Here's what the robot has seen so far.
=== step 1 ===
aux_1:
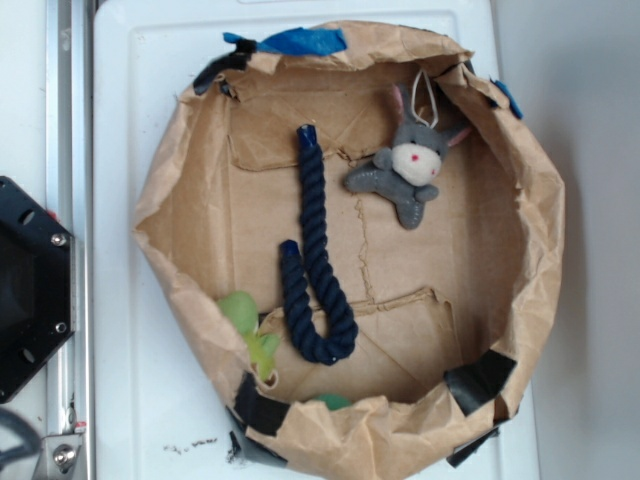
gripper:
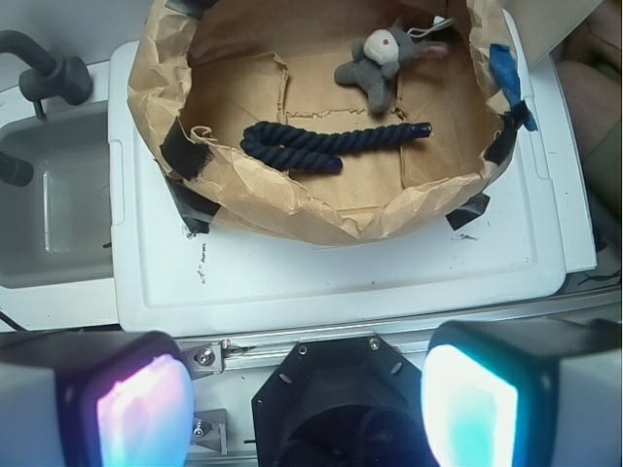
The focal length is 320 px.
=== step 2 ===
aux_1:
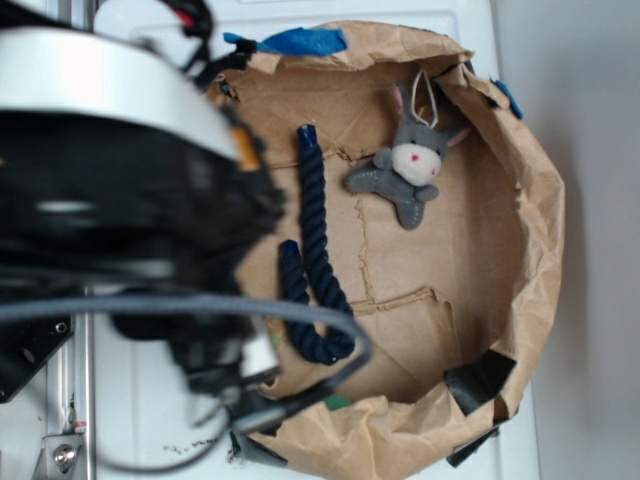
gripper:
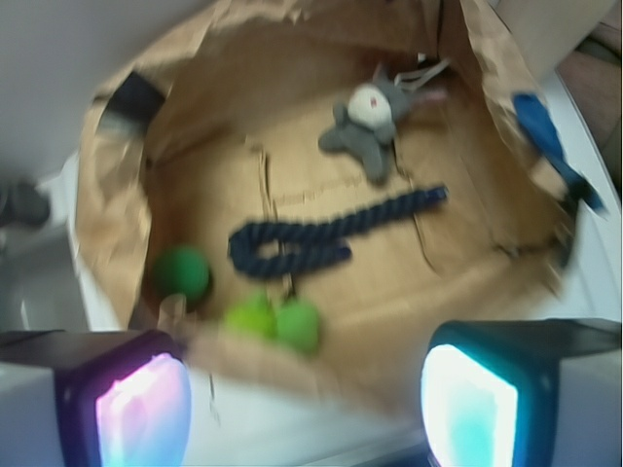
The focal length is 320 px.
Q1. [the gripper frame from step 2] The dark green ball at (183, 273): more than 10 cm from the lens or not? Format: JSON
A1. {"result": true}

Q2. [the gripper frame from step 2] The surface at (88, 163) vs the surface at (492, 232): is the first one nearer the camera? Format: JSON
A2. {"result": true}

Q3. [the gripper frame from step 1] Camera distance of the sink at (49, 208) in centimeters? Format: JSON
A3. {"result_cm": 34.4}

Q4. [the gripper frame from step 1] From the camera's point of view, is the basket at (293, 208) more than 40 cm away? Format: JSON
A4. {"result": false}

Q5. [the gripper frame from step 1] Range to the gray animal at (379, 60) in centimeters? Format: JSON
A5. {"result_cm": 25.4}

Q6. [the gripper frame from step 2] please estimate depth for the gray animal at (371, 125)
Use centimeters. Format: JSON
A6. {"result_cm": 21.4}

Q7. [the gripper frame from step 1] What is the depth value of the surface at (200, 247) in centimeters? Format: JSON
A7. {"result_cm": 28.6}

